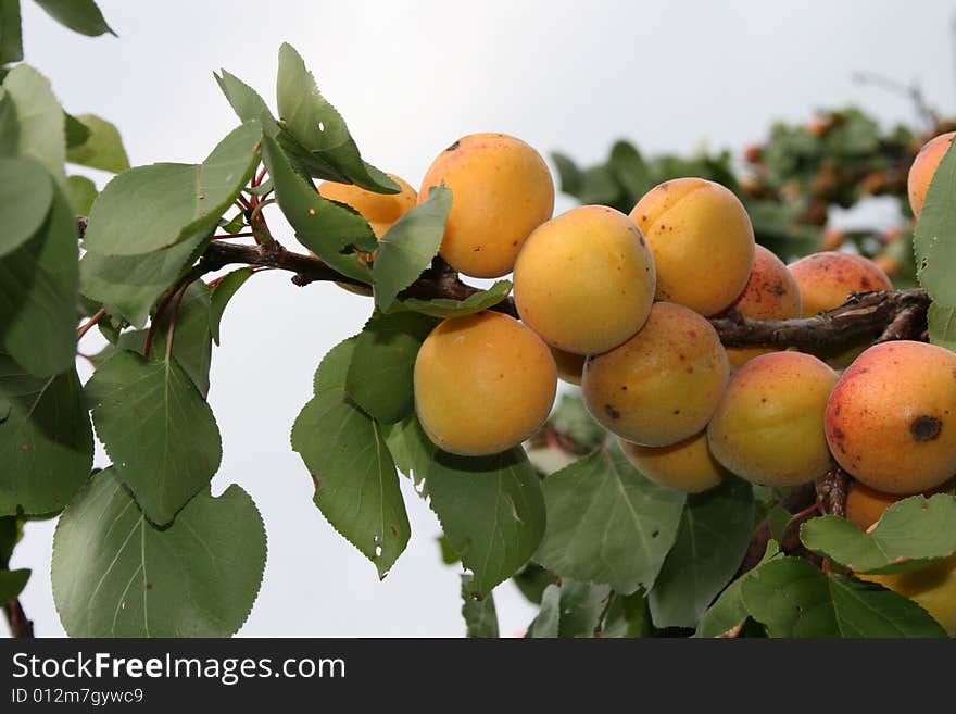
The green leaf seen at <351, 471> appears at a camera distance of 19.8 in.
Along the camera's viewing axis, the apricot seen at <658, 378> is 19.4 in out.
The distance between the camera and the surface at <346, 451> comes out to 19.8 in.
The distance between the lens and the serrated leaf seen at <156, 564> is 19.3 in.
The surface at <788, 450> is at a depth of 19.8 in.
